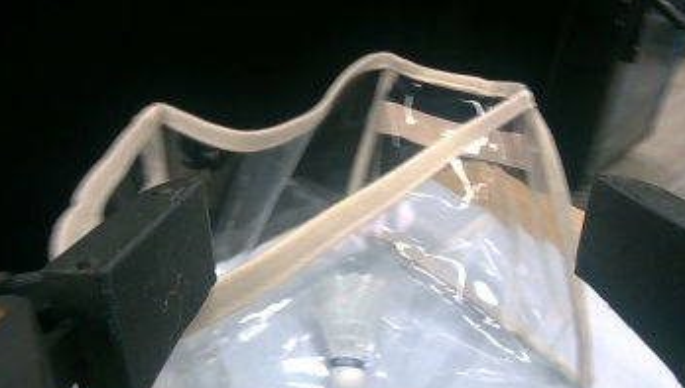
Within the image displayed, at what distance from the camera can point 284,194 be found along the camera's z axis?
30.9 cm

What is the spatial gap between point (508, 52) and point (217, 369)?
1.231 metres

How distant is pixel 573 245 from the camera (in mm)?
250

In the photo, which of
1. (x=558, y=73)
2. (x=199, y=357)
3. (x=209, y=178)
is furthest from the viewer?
(x=558, y=73)

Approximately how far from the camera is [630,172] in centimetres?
167.9

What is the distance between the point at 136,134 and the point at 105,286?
0.179 m

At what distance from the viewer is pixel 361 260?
1.314 ft

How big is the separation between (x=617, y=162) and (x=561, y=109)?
0.633 meters

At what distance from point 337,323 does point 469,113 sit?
188 millimetres

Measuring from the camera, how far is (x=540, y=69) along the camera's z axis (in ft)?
3.944

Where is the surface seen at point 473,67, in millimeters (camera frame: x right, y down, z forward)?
(425, -408, 1373)

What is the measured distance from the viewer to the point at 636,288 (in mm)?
82

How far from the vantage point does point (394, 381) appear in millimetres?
302

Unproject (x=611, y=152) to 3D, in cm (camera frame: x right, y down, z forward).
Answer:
(103.5, -15.9, 159.0)

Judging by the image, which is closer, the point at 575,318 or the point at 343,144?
the point at 575,318

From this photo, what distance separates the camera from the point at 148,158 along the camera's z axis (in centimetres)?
24.2

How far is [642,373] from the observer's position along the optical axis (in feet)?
0.941

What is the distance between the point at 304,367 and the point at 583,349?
0.197m

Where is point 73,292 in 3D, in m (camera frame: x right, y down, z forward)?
(-0.039, 0.014, 0.063)

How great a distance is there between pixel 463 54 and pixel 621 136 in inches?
29.70

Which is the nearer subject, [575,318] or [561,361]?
[575,318]

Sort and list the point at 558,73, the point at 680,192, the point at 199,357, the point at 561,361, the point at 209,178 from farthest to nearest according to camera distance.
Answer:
1. the point at 680,192
2. the point at 558,73
3. the point at 199,357
4. the point at 561,361
5. the point at 209,178
